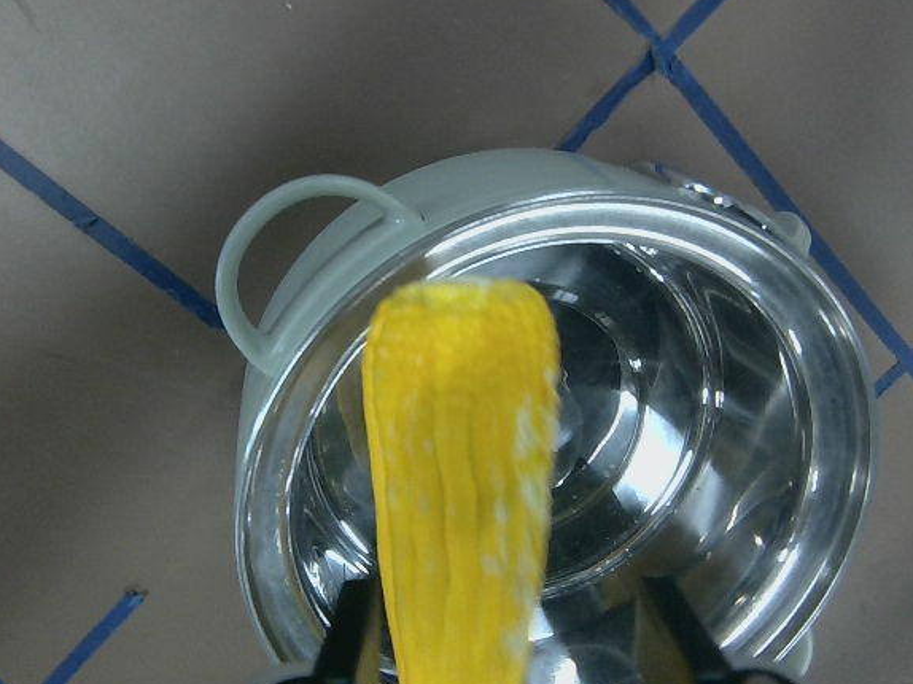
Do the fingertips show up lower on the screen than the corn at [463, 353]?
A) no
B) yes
B)
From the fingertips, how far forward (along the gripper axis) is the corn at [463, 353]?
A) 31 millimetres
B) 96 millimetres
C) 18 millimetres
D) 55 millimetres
D)
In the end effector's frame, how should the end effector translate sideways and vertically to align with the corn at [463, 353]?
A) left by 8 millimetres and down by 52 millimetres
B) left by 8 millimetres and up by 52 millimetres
B)
